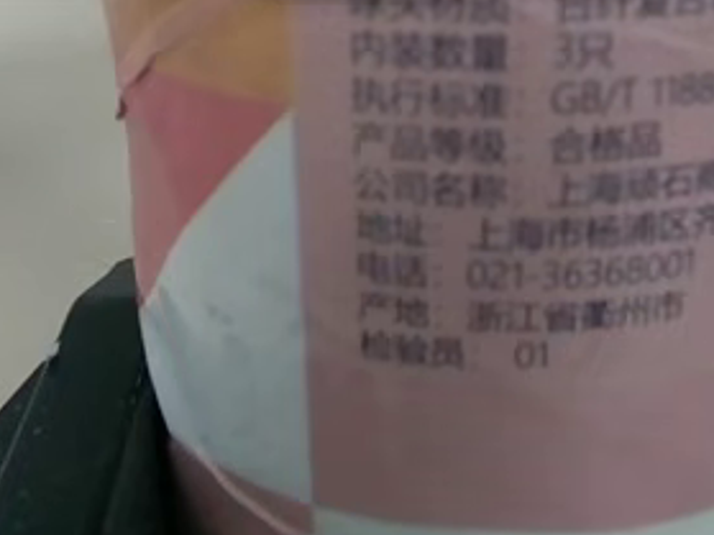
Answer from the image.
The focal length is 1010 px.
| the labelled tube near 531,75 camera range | 5cm |
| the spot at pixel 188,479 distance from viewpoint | 7cm |
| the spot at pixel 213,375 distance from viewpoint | 6cm |
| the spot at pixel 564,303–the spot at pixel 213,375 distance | 2cm |
